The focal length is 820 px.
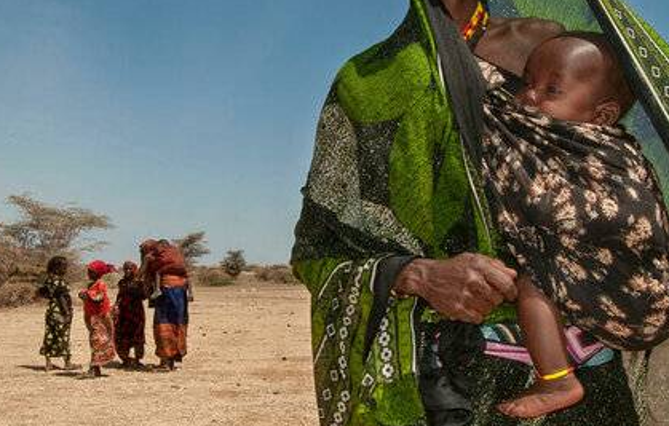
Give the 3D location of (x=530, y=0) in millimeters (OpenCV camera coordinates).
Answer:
(529, -572, 2165)

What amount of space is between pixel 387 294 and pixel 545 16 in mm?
880

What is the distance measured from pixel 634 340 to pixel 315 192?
2.68ft

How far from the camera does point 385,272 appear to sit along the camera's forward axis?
72.0 inches

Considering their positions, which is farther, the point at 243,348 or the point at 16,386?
the point at 243,348

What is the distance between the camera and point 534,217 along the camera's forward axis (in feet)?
5.56

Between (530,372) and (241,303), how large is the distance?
2786 cm

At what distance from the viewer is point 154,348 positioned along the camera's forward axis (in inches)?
629

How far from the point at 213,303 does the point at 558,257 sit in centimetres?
2847

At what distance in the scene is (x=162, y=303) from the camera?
1249 cm

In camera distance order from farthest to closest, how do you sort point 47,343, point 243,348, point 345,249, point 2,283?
point 2,283 > point 243,348 > point 47,343 > point 345,249

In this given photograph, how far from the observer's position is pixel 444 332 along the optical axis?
5.87 ft

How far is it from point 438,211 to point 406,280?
0.20m

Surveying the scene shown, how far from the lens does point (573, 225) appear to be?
5.48ft

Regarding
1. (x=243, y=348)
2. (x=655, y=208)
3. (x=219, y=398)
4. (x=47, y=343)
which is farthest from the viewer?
(x=243, y=348)

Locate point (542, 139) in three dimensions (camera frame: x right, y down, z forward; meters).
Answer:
(0.44, -0.16, 1.74)

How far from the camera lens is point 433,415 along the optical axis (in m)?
1.75

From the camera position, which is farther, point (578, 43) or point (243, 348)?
point (243, 348)

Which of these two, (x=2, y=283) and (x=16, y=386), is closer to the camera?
(x=16, y=386)

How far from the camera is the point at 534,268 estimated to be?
66.7 inches

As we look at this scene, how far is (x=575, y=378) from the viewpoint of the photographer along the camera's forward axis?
5.64 feet

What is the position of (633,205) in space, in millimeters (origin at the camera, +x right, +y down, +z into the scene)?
(610, -18, 1675)

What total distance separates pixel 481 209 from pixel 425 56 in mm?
399
